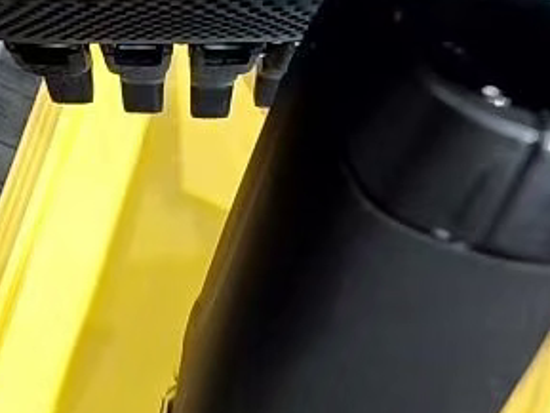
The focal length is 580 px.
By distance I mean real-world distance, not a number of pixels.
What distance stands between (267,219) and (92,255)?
18.32 inches

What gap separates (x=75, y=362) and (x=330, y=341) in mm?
495

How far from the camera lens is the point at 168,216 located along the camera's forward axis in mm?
560

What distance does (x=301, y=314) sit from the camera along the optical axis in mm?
63

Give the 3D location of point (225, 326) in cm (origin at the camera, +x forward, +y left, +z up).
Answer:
(6.8, 0.6, -1.4)

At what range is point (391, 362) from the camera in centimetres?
6.6

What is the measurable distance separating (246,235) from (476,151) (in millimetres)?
26

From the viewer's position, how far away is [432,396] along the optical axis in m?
0.069

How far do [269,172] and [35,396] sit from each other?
1.613 ft

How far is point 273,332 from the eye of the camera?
0.212 feet

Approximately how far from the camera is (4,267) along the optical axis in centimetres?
44.1

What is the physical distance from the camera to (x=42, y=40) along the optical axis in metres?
0.095

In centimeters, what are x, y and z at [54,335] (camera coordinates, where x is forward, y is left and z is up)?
(48.2, 19.0, -11.3)

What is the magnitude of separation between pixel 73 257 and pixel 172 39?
426 millimetres

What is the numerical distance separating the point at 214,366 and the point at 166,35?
5.3 centimetres

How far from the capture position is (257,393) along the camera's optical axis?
0.068 m

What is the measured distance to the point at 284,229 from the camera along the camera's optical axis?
6.2 centimetres

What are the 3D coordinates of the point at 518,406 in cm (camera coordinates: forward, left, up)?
(25.4, -9.4, -7.8)
